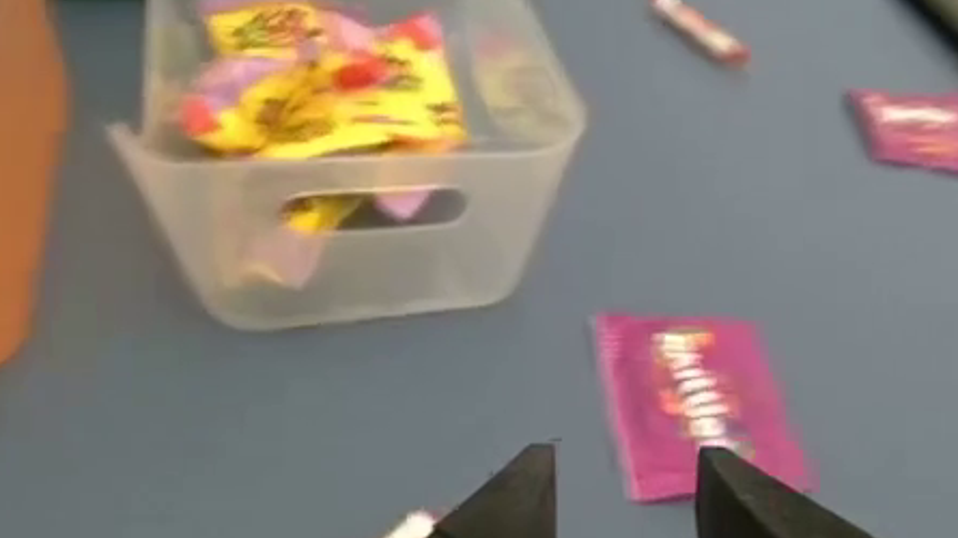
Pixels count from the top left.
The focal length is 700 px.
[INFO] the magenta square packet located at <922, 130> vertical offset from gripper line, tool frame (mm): 32 up
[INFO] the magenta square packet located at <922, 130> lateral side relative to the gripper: right
